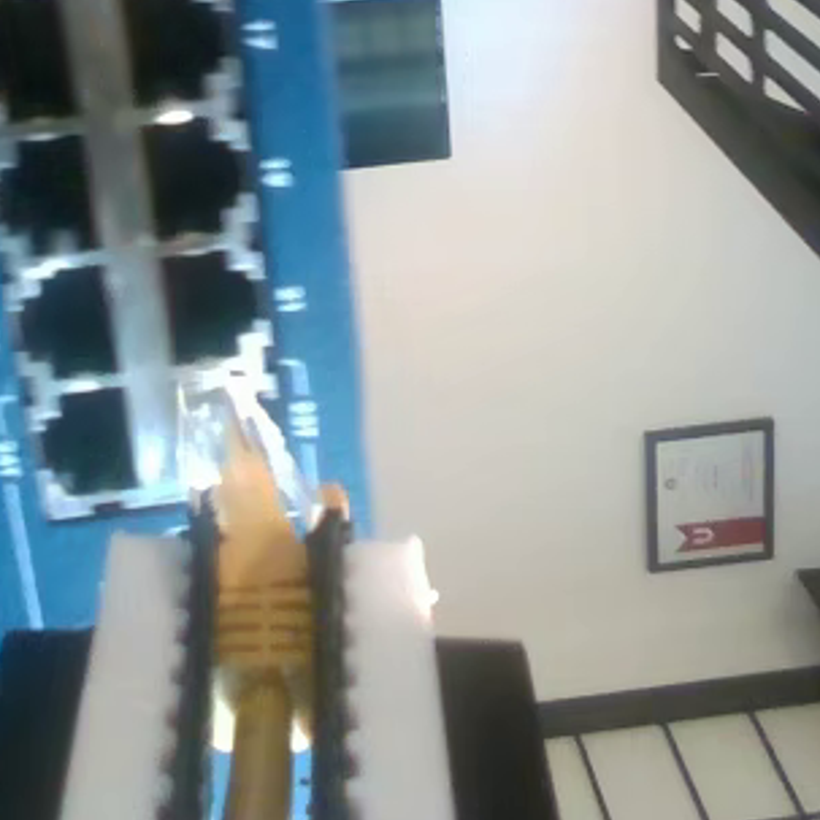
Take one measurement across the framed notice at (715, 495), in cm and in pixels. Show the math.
Actual size ≈ 29.6 cm
Opposite edges: (648, 495), (772, 495)
Apparent size = 772 − 648 = 124 px
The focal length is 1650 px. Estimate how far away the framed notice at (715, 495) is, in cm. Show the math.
Distance = focal length × actual size / apparent size = 1650 × 29.6 / 124 = 393.9 cm
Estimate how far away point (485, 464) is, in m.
3.64
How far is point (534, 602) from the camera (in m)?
3.94
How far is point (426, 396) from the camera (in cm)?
353.1
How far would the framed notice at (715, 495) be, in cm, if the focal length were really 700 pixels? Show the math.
Distance = focal length × actual size / apparent size = 700 × 29.6 / 124 = 167.1 cm
